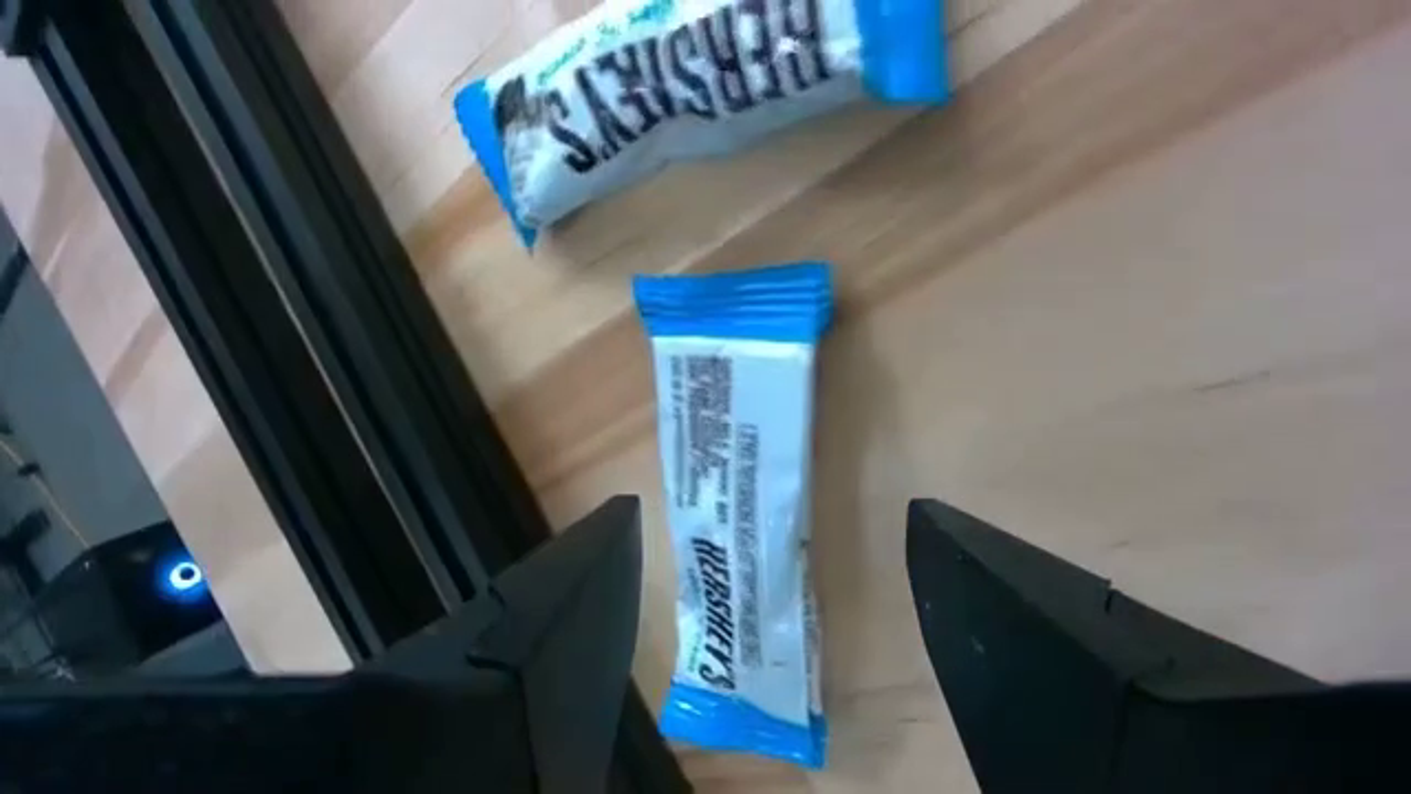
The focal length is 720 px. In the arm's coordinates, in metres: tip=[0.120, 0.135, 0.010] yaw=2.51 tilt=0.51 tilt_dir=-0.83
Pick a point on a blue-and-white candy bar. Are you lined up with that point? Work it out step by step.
Blue-and-white candy bar: pixel (739, 497)
Where the gripper would land: (811, 497)
Gap right in the picture ≈ -0.012 m
Gap up in the picture ≈ -0.002 m
Picture right, in the arm's axes = (cos(yaw), sin(yaw)) = (cos(2.51), sin(2.51)) = (-0.807, 0.590)
Picture up, in the arm's axes = (-sin(yaw), cos(yaw)) = (-0.590, -0.807)
Move = gap right × picture right + gap up × picture up = -0.012 × (-0.807, 0.590) + (-0.002) × (-0.590, -0.807) = (0.011, -0.005) m
Target = tip + move = (0.120, 0.135) + (0.011, -0.005) = (0.131, 0.130) m
Distance to move = √(0.011² + (-0.005)²) = 0.012 m
Lined up (within 0.02 m)? 0.012 < 0.02, so yes
